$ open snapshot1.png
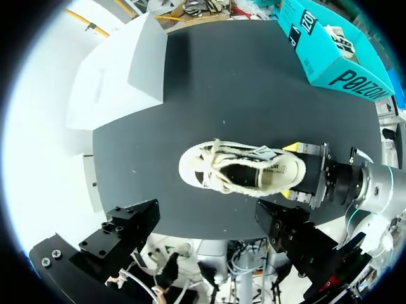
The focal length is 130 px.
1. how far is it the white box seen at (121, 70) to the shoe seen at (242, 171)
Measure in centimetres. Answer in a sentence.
Between the white box seen at (121, 70) and the shoe seen at (242, 171), the distance is 31.2 centimetres.
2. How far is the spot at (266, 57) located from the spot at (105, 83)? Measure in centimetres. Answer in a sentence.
Taking depth into account, the spot at (266, 57) and the spot at (105, 83) are 39.8 centimetres apart.
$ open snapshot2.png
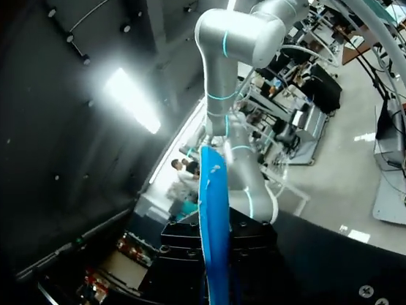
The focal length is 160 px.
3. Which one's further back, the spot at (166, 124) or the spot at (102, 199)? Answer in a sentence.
In terms of distance to the camera, between the spot at (166, 124) and the spot at (102, 199) the larger belongs to the spot at (166, 124).
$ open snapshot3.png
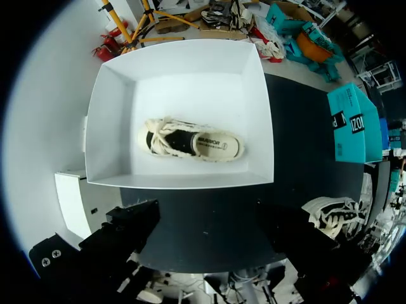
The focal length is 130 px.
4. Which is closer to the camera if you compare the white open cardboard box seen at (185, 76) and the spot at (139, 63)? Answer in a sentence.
Between the spot at (139, 63) and the white open cardboard box seen at (185, 76), the nearer to the camera turns out to be the spot at (139, 63).
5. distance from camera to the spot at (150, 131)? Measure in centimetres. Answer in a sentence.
From where the picture was taken, the spot at (150, 131) is about 28.0 centimetres away.
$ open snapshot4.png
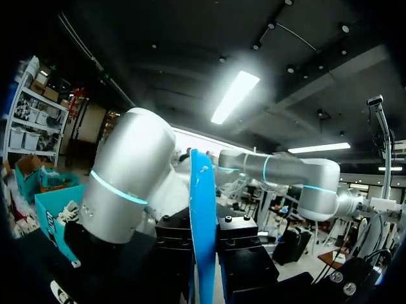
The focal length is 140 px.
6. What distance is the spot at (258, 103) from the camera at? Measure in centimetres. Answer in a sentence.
Looking through the camera, the spot at (258, 103) is about 251.0 centimetres away.
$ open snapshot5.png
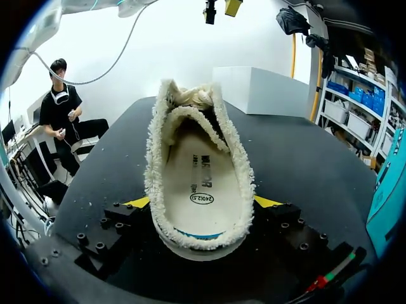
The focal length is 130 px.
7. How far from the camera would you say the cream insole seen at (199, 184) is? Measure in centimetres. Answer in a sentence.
The scene depth at the cream insole seen at (199, 184) is 10.6 centimetres.
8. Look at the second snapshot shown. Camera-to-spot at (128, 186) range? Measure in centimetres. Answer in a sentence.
The range from the camera to the spot at (128, 186) is 411.5 centimetres.
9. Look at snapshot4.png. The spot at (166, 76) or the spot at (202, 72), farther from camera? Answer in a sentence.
Looking at the spot at (166, 76) and the spot at (202, 72), the one further back is the spot at (166, 76).
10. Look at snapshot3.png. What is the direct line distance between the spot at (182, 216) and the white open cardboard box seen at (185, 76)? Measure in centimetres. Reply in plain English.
Straight-line distance, the spot at (182, 216) to the white open cardboard box seen at (185, 76): 40.4 centimetres.
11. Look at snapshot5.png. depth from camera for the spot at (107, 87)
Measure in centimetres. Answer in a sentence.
The estimated depth of the spot at (107, 87) from the camera is 112.1 centimetres.
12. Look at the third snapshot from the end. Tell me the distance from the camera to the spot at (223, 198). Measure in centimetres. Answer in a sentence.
The camera sees the spot at (223, 198) at a depth of 34.4 centimetres.
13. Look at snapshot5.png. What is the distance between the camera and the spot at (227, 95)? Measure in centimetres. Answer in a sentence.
Measured from the camera, the spot at (227, 95) is 48.1 centimetres away.
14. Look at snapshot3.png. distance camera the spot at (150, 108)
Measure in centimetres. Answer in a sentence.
The spot at (150, 108) appears at a camera distance of 34.0 centimetres.
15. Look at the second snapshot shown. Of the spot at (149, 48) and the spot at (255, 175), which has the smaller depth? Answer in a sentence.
Of the spot at (149, 48) and the spot at (255, 175), the one in front from the camera's view is the spot at (255, 175).
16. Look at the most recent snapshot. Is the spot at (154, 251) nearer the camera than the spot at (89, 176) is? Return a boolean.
True
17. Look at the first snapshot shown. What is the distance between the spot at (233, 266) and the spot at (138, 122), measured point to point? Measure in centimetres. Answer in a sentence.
The vector from the spot at (233, 266) to the spot at (138, 122) has a length of 111.5 centimetres.
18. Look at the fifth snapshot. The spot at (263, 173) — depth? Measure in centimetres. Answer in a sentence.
The spot at (263, 173) lies at roughly 15.8 centimetres from the camera.
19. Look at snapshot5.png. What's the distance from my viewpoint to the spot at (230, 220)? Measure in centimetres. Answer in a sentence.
The distance from the camera to the spot at (230, 220) is 7.4 centimetres.
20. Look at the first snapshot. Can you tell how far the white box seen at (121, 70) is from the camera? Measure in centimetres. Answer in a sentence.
The distance from the camera to the white box seen at (121, 70) is 18.8 centimetres.
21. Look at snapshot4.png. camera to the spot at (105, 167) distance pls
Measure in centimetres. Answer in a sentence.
The spot at (105, 167) sits 12.6 centimetres from the camera.
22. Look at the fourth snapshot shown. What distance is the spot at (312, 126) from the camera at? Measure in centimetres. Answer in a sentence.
The spot at (312, 126) has a depth from the camera of 225.3 centimetres.
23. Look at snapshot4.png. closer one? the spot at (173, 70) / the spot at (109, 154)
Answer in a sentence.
Depth-wise, of the spot at (173, 70) and the spot at (109, 154), the nearer is the spot at (109, 154).
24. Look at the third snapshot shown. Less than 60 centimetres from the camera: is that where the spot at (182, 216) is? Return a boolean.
True
